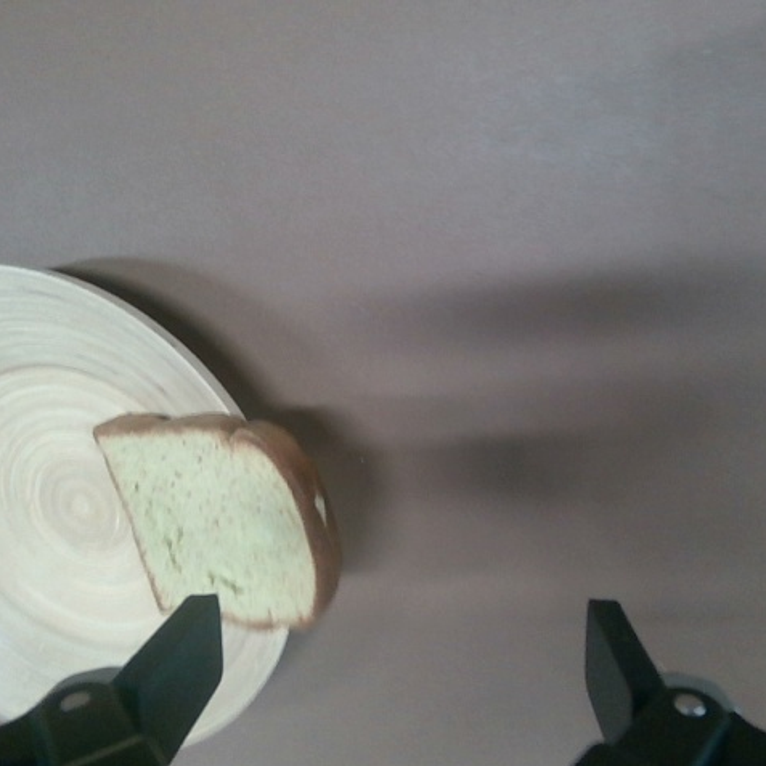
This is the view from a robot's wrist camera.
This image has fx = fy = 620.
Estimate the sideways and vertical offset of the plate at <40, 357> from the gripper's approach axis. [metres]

left: 0.217 m; up: 0.055 m

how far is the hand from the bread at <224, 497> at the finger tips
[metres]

approx 0.170 m

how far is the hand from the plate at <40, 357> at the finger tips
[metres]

approx 0.294 m

